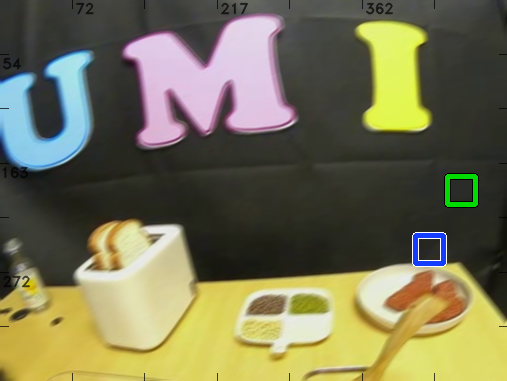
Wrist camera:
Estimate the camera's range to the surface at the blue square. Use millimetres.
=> Roughly 821 mm
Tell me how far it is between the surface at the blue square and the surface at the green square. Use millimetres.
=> Roughly 202 mm
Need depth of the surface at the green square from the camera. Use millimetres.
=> Roughly 790 mm
